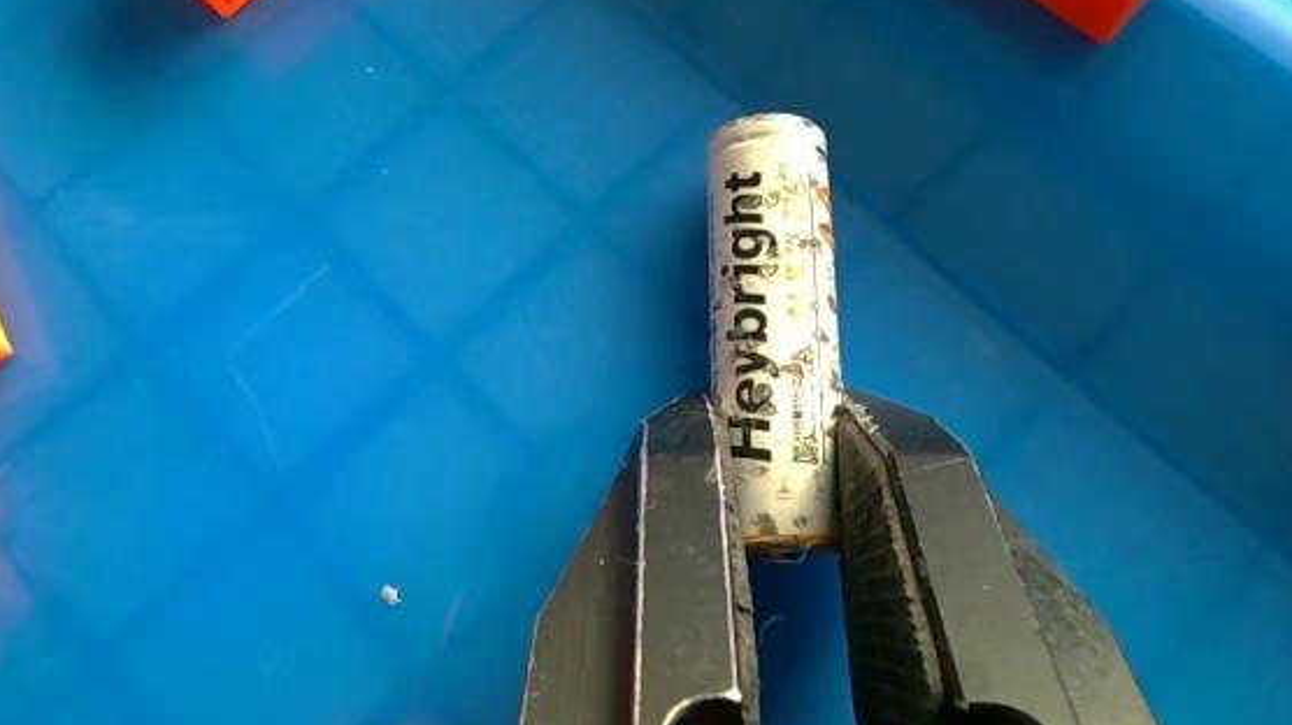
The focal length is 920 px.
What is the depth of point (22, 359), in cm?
12.5
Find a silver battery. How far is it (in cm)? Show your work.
Position in the image: (774, 319)
Edge pixels: (712, 334), (838, 331)
Size in the image = √((838 - 712)² + (334 - 331)²) = 126 px
Physical size ≈ 1.3 cm
Distance = focal length × physical size / size in the image = 920 × 1.3 / 126 = 9.5 cm
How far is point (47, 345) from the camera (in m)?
0.126
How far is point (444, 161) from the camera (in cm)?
13.1
